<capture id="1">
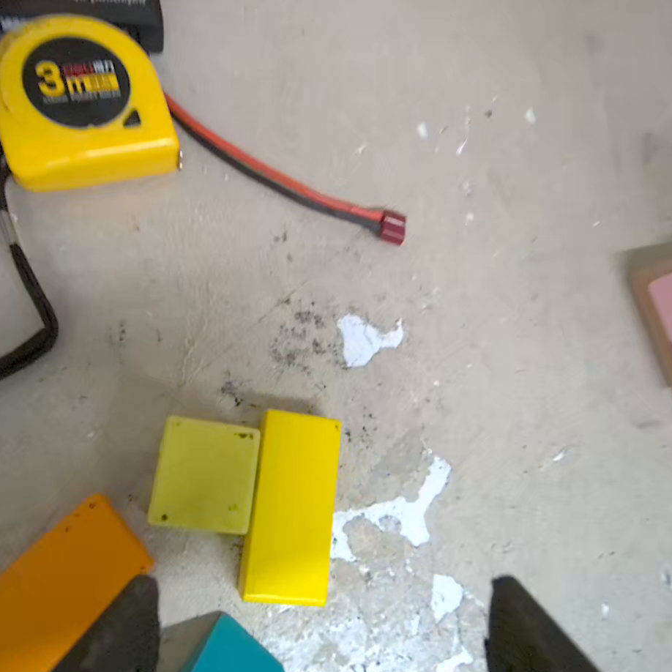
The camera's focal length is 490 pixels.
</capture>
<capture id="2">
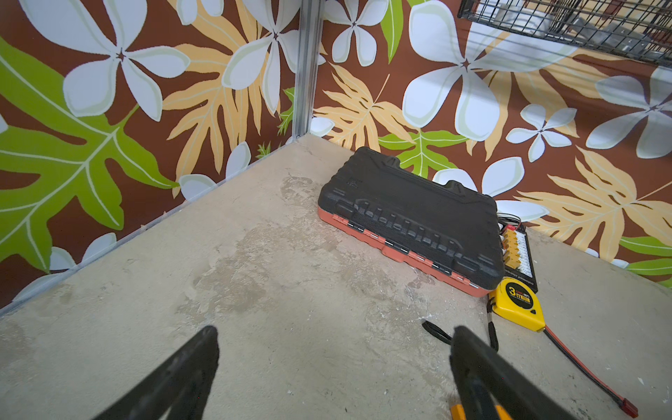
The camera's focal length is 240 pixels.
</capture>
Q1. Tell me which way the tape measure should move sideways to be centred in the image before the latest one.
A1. right

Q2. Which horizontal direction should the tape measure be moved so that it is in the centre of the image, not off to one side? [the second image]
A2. left

